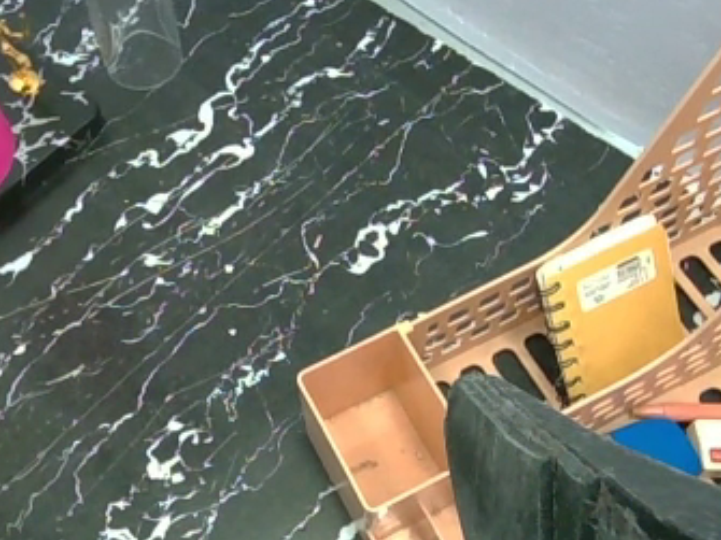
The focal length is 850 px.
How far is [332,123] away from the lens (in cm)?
64.7

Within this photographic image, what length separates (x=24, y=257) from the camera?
1.933ft

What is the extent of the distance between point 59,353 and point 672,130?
1.292 feet

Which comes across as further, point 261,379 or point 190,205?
point 190,205

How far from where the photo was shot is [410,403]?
0.511 m

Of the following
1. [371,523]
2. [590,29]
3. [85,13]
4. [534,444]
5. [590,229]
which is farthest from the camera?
[85,13]

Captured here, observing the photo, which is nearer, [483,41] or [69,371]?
[69,371]

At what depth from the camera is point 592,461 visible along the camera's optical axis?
0.336 ft

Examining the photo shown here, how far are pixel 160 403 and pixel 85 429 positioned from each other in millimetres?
51

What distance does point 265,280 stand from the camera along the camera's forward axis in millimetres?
580

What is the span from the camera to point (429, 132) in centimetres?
64.1

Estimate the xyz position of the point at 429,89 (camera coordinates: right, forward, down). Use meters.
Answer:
(0.050, 0.662, -0.138)

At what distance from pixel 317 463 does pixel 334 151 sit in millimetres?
237

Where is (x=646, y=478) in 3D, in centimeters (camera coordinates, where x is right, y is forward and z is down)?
(3.2, 9.8, 2.3)

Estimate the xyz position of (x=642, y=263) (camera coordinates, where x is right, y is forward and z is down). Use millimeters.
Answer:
(158, 502, -3)

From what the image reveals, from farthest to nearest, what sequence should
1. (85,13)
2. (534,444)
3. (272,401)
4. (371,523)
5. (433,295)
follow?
(85,13) > (433,295) > (272,401) > (371,523) > (534,444)

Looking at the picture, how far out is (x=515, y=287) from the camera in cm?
50.3

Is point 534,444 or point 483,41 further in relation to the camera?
point 483,41

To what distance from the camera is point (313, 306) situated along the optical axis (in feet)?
1.874

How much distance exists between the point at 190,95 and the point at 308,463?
12.24 inches

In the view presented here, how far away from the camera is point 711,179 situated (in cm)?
51.6

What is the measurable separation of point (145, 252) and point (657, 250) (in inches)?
13.07

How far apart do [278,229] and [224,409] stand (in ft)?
0.455
